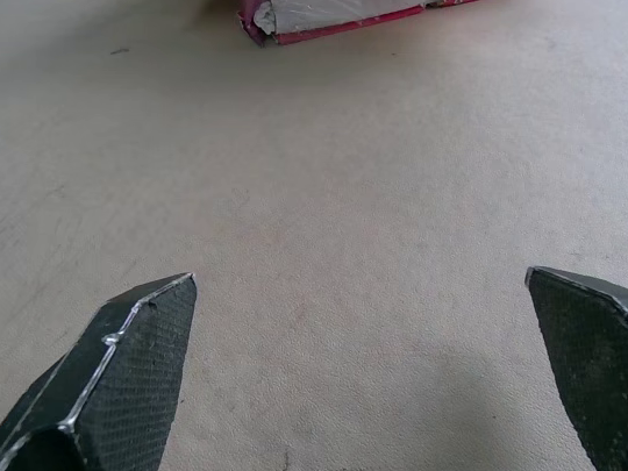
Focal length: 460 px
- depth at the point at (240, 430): 10.2 cm
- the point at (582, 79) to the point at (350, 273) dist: 12.7 cm
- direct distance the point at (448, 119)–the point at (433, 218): 4.9 cm
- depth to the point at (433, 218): 13.7 cm
